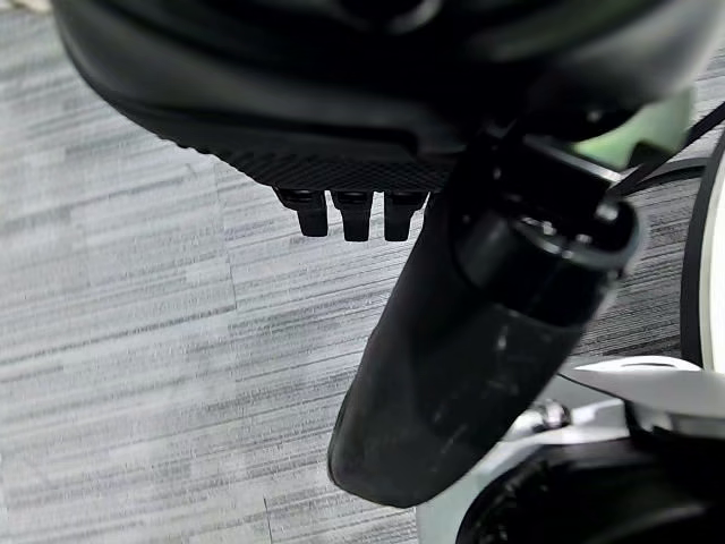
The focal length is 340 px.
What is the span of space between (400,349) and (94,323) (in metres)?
0.823

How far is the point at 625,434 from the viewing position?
0.308 ft

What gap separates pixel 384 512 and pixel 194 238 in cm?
62.5

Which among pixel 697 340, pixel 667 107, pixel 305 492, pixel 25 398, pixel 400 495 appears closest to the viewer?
pixel 667 107

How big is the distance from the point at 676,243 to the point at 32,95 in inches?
56.19

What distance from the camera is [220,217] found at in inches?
27.99

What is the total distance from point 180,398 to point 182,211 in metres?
0.373

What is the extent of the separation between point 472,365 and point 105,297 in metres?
0.833

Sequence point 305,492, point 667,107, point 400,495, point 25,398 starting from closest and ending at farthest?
point 667,107, point 400,495, point 305,492, point 25,398

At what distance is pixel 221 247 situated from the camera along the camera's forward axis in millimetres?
697

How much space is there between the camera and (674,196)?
67.5 centimetres

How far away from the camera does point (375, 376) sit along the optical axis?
81mm

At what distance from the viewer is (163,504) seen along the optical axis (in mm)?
600

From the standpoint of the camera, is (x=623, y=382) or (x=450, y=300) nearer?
(x=450, y=300)

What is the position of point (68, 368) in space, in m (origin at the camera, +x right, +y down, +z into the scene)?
(-0.593, 0.159, 0.658)

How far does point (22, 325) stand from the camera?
680 mm

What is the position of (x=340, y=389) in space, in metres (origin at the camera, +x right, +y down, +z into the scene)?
(-0.068, 0.187, 0.622)

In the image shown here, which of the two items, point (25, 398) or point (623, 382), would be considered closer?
point (623, 382)

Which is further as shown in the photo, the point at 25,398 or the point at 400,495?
the point at 25,398

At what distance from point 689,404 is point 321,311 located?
59.9 centimetres

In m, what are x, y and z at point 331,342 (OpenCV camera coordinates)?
(-0.088, 0.107, 0.643)

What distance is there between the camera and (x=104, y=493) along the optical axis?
1.997 feet

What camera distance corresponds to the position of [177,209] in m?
0.718
